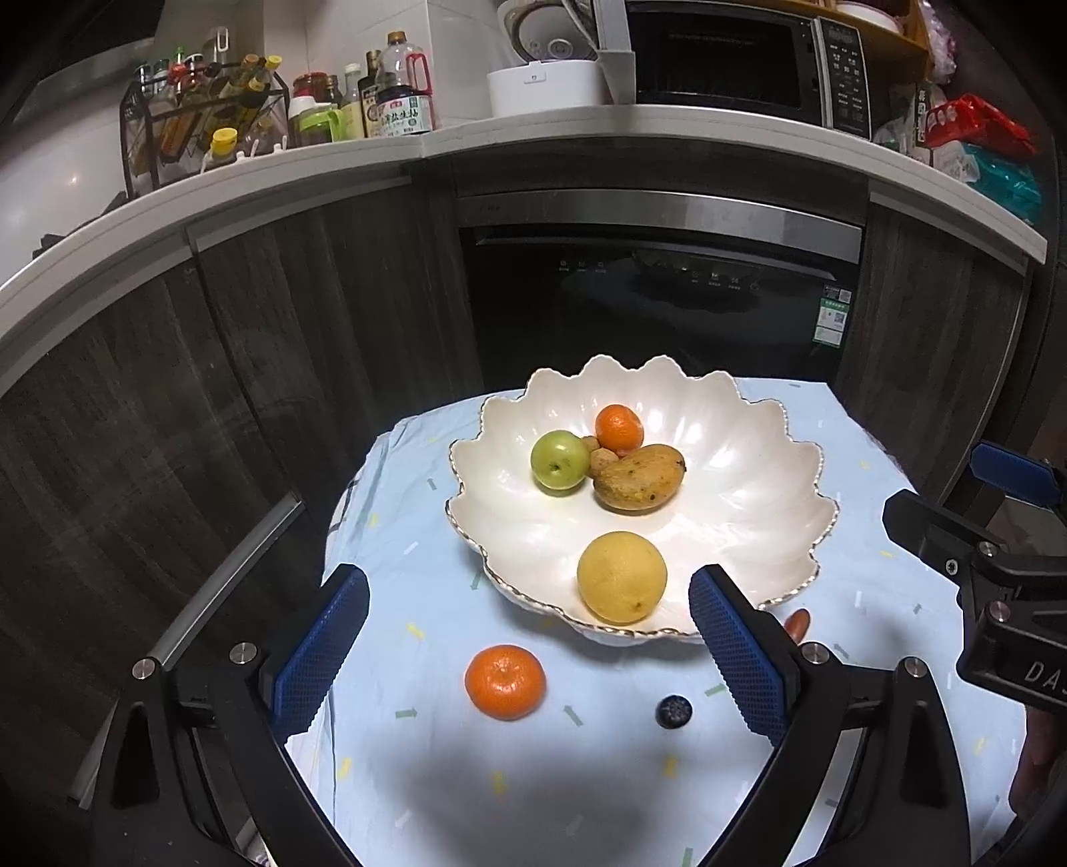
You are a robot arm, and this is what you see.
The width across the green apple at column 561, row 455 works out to forty-seven millimetres.
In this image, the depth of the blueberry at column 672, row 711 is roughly one hundred ninety-one millimetres.
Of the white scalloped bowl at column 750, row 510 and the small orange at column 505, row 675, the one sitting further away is the white scalloped bowl.
